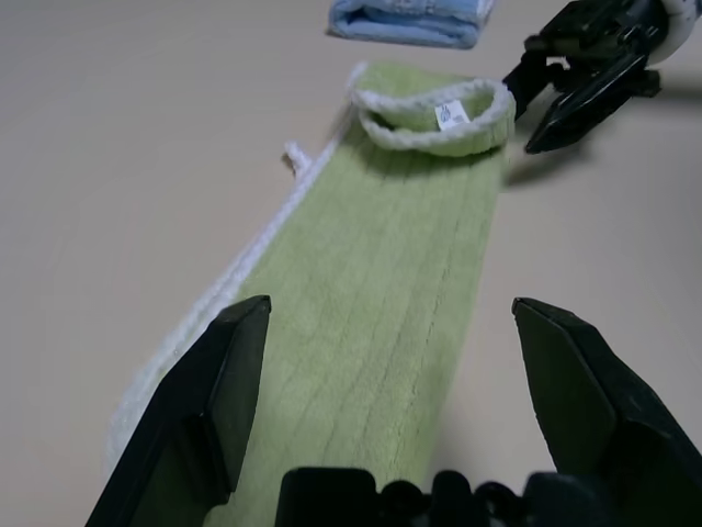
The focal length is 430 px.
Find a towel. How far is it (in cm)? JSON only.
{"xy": [420, 22], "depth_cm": 47.0}
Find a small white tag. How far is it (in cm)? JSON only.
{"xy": [452, 115], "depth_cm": 30.1}
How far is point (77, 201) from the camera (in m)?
0.304
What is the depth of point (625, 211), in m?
0.274
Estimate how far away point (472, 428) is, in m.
0.184
